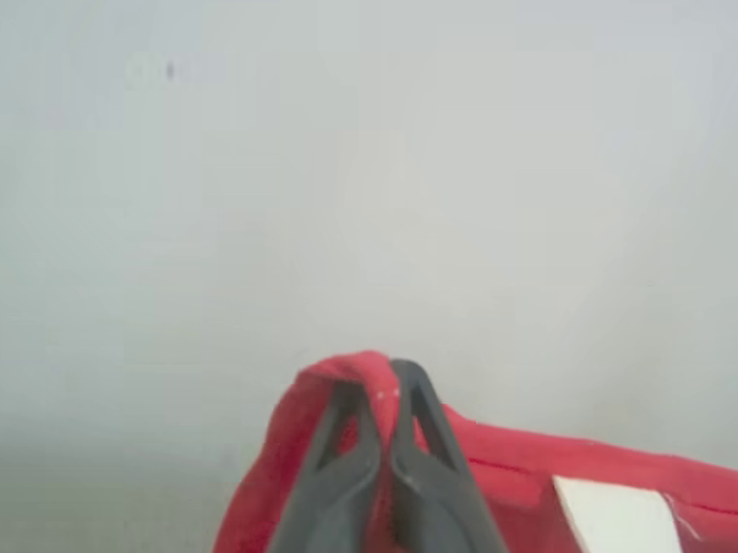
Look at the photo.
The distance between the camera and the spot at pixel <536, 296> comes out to 64.3 cm.
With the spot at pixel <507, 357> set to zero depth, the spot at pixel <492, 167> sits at -10.7 cm.
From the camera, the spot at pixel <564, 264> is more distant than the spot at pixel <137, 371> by 13.5 cm.
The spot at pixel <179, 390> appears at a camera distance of 52.5 cm.
